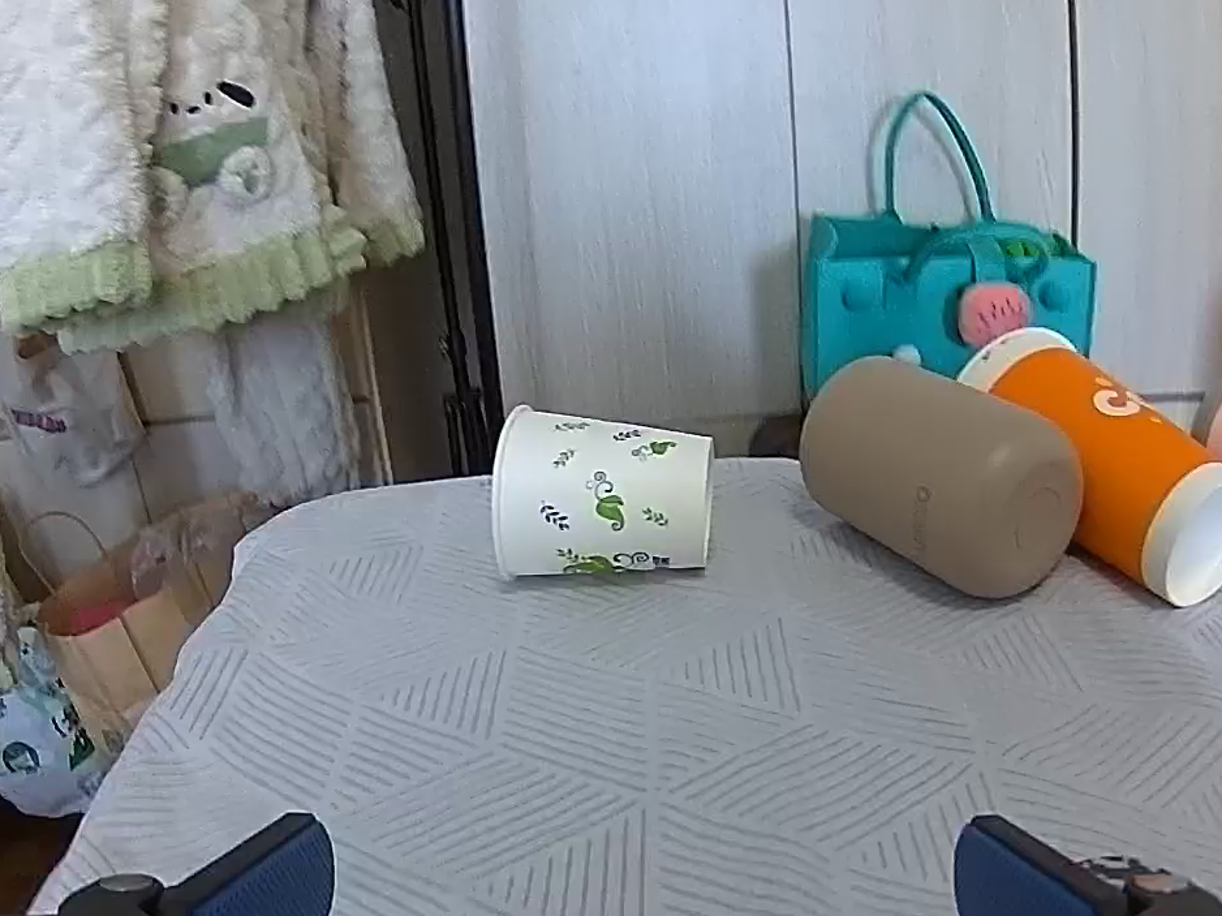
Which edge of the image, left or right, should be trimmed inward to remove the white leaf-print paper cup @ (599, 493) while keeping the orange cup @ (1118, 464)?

left

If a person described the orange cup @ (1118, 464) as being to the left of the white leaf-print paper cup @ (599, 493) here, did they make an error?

yes

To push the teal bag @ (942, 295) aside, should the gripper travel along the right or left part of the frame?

right

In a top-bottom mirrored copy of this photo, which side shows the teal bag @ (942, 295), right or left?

right

